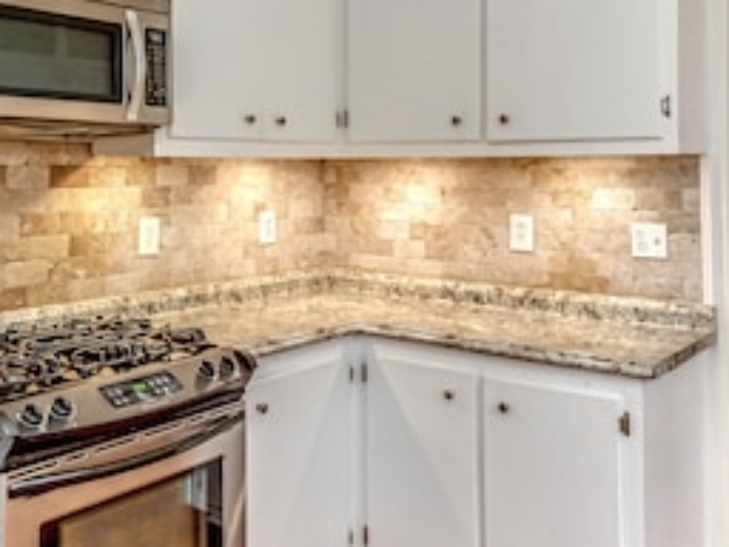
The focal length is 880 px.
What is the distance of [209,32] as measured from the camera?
101 inches

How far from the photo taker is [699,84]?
2.68 m

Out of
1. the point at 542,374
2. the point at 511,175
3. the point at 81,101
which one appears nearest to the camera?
the point at 81,101

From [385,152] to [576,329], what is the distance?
2.77 feet

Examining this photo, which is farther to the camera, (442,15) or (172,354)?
(442,15)

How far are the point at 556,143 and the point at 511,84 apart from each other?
238 mm

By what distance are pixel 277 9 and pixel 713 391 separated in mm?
1794

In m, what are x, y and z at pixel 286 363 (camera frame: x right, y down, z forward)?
(-0.23, 0.25, 2.58)

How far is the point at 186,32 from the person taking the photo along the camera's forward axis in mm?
2502

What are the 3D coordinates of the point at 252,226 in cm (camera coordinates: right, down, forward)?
(-42, -18, 324)

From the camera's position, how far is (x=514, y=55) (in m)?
2.77

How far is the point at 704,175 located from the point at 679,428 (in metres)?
0.76

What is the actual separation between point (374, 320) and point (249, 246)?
619 millimetres

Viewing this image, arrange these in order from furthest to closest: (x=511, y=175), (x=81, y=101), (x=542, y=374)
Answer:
(x=511, y=175) > (x=542, y=374) > (x=81, y=101)

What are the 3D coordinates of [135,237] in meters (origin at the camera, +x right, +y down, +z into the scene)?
(-0.74, -0.12, 2.77)

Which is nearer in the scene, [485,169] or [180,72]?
[180,72]

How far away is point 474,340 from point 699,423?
750 mm

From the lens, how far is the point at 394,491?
2857mm

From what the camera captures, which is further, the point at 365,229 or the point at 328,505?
the point at 365,229

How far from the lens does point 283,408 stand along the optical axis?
8.47 feet

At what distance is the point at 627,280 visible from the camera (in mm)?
2980

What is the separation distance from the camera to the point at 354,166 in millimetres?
3542

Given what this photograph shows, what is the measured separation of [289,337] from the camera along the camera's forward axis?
8.46ft
